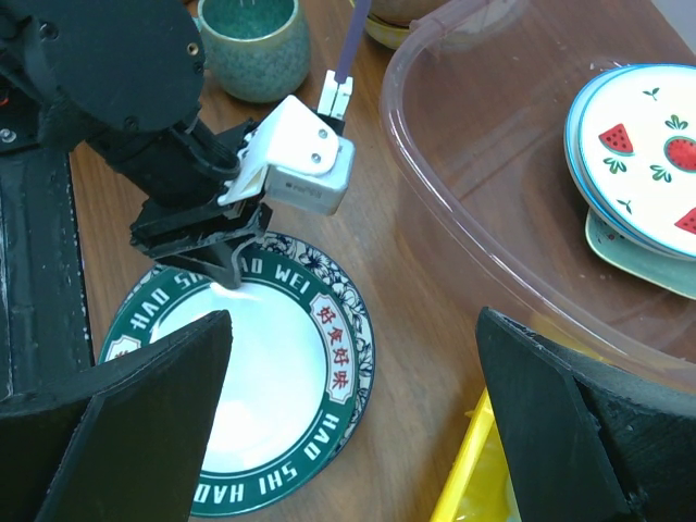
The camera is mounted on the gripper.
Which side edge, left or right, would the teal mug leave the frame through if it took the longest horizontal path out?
Right
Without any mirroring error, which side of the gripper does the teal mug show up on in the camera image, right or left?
Left
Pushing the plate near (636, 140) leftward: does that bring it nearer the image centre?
Yes
